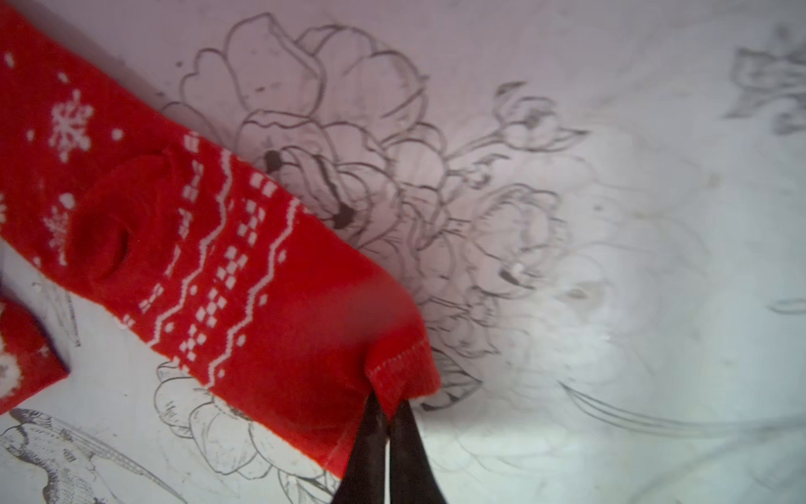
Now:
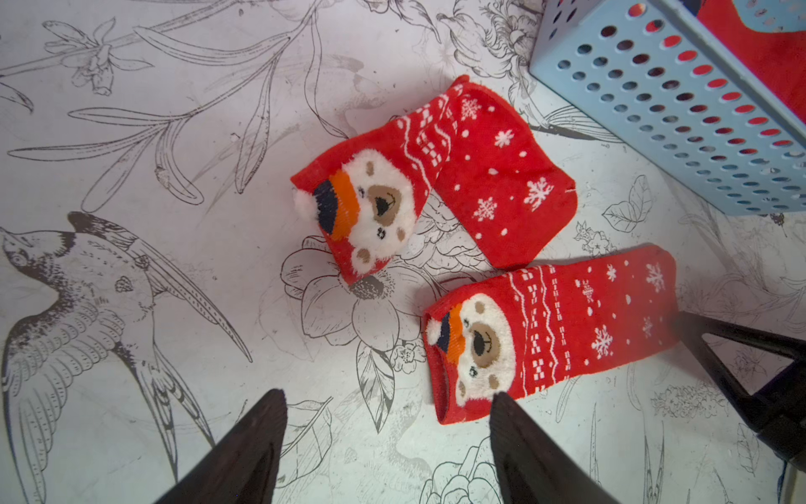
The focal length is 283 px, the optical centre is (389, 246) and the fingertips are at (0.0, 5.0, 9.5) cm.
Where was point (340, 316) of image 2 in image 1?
[241, 446]
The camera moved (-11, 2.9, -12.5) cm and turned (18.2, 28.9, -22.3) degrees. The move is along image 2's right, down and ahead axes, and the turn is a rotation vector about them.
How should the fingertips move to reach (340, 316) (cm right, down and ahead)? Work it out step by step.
Same point in image 1: (241, 446)
Lens distortion: small
With the camera's turn undone = (241, 446) rotated by (-18.2, -28.9, 22.3) degrees = (-544, 730)
Parallax in x = -544 - 340 = -884 px
Pixels from centre = -544 - 389 = -933 px
Depth = (focal length * move right - pixels from centre * move ahead) / parallax = (283 * (-11) - (-933) * (-12.5)) / (-884) = (-3113 - 11662.5) / (-884) = -14775.5 / (-884) = 16.7 cm
Right of the camera ~ -2.9 cm
Down from the camera ~ 3.8 cm
From the fingertips = (right, down, depth) - fingertips = (-2.9, 3.8, 16.7) - (0.0, 5.0, 9.5) = (-2.9, -1.2, 7.2) cm
Between the fingers? no
